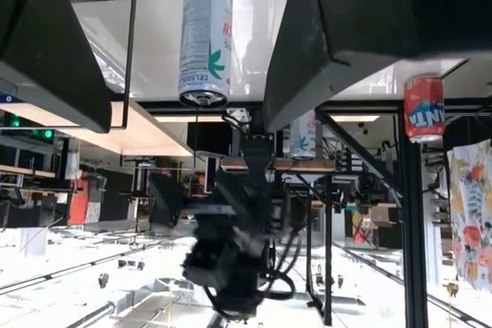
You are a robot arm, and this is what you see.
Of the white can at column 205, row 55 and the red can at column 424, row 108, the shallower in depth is the white can.
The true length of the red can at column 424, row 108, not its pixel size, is thirteen centimetres.
